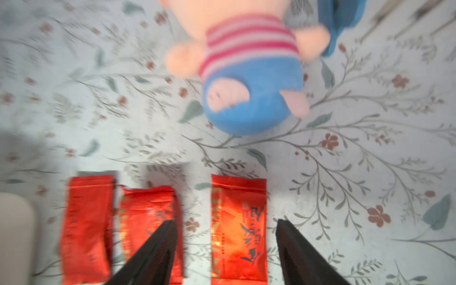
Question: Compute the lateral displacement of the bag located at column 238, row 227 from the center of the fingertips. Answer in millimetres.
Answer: right 11

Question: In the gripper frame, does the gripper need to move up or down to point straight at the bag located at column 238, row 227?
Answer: down

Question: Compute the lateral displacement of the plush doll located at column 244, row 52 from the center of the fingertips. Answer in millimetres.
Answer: right 12

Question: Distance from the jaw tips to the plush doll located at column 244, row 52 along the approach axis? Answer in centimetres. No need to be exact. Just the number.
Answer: 6

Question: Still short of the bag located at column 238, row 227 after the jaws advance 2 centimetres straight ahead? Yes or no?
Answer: Yes

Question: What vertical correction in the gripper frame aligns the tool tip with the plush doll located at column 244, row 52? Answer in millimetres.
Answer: up 89

